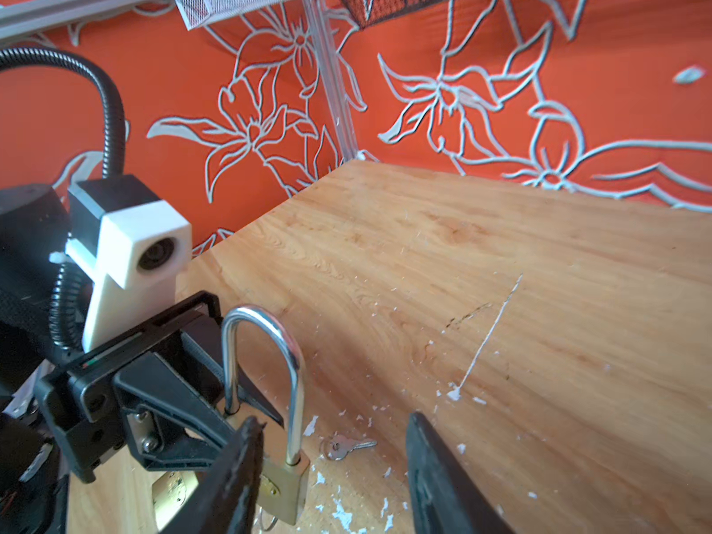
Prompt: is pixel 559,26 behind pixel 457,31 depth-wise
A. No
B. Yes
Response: A

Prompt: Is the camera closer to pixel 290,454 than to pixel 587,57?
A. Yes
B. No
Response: A

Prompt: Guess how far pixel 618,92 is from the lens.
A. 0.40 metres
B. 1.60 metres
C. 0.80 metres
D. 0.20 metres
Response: A

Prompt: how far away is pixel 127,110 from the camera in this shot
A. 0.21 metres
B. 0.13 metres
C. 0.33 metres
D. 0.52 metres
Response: D

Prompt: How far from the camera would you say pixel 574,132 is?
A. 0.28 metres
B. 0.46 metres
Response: B

